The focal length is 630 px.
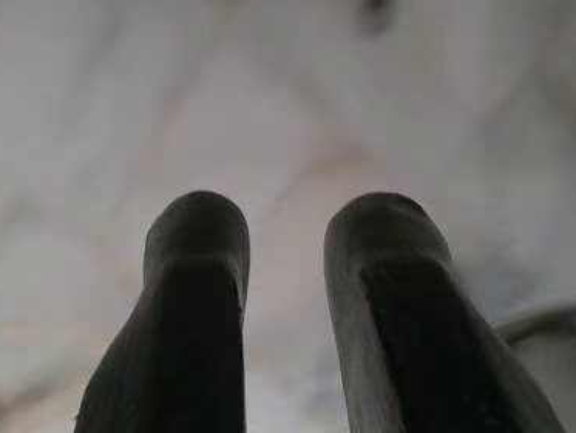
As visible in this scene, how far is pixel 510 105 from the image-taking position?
1.875 feet

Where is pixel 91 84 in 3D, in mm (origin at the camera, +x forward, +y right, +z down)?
(595, -190, -128)

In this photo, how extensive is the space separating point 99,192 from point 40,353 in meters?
0.169

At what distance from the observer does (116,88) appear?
59.3 cm

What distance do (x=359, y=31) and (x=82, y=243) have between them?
1.074 feet

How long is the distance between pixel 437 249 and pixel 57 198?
1.874 ft

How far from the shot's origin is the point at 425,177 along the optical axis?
57.7 centimetres

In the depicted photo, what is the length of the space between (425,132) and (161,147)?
0.800 feet

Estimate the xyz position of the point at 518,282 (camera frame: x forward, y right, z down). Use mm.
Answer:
(578, 204, 58)

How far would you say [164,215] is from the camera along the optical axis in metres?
0.096

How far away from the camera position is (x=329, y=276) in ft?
0.319

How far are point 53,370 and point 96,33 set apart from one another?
1.087ft

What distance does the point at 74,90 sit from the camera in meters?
0.596

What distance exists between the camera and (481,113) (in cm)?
57.2

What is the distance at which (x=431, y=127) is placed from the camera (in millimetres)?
573

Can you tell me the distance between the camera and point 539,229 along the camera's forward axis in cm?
57.6

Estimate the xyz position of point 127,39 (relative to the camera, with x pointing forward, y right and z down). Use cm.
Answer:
(59.1, -15.4, -17.0)

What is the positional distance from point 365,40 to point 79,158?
0.291 meters
